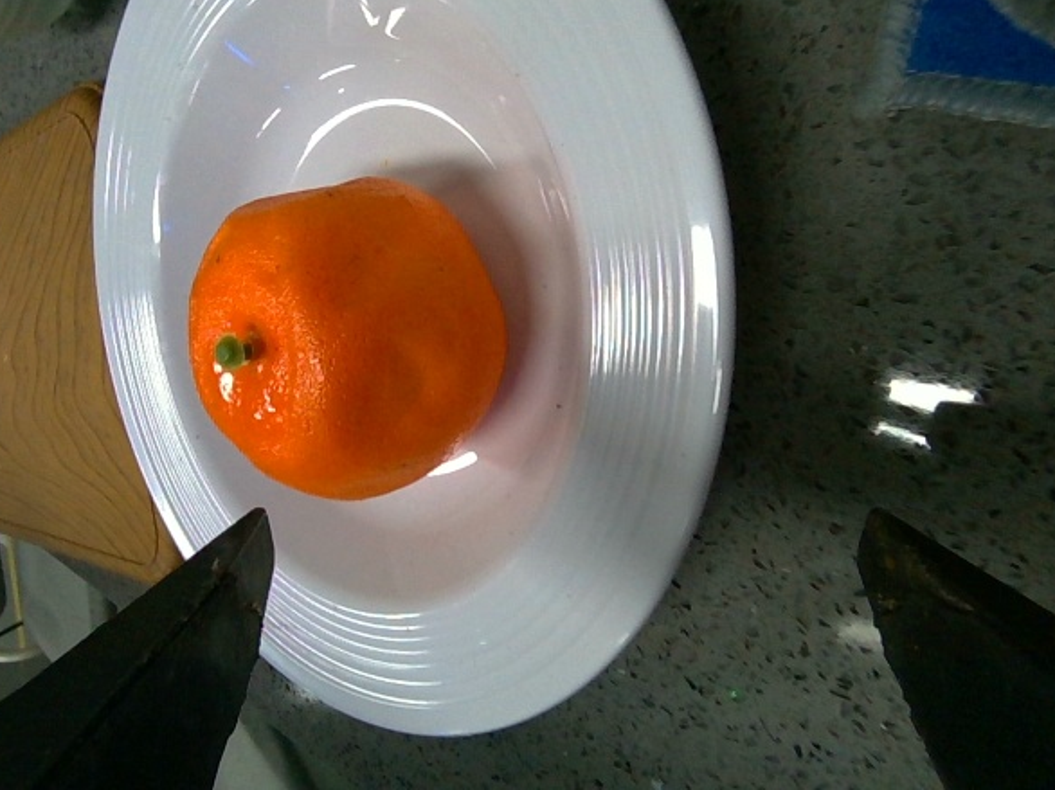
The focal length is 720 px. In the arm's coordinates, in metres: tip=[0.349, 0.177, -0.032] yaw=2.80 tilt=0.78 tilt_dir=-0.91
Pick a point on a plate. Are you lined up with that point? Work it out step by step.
Plate: at (501, 69)
Where the gripper would land if lowered straight down: (656, 477)
Offset right in the image ≈ -0.046 m
Offset up in the image ≈ 0.078 m
Image right, in the arm's axes = (cos(yaw), sin(yaw)) = (cos(2.80), sin(2.80)) = (-0.942, 0.335)
Image up, in the arm's axes = (-sin(yaw), cos(yaw)) = (-0.335, -0.942)
Move = offset right × image right + offset up × image up = -0.046 × (-0.942, 0.335) + 0.078 × (-0.335, -0.942) = (0.017, -0.089) m
New position = tip + move = (0.349, 0.177) + (0.017, -0.089) = (0.366, 0.088) m
Distance to move = √(0.017² + (-0.089)²) = 0.091 m
Lined up (within 0.02 m)? 0.091 ≥ 0.02, so no
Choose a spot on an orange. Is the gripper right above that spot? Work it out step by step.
Orange: at (350, 332)
Where the gripper would land if lowered straight down: (656, 477)
Offset right in the image ≈ -0.053 m
Offset up in the image ≈ 0.024 m
Image right, in the arm's axes = (cos(yaw), sin(yaw)) = (cos(2.80), sin(2.80)) = (-0.942, 0.335)
Image up, in the arm's axes = (-sin(yaw), cos(yaw)) = (-0.335, -0.942)
Move = offset right × image right + offset up × image up = -0.053 × (-0.942, 0.335) + 0.024 × (-0.335, -0.942) = (0.042, -0.040) m
New position = tip + move = (0.349, 0.177) + (0.042, -0.040) = (0.391, 0.137) m
Distance to move = √(0.042² + (-0.040)²) = 0.058 m
Lined up (within 0.02 m)? 0.058 ≥ 0.02, so no
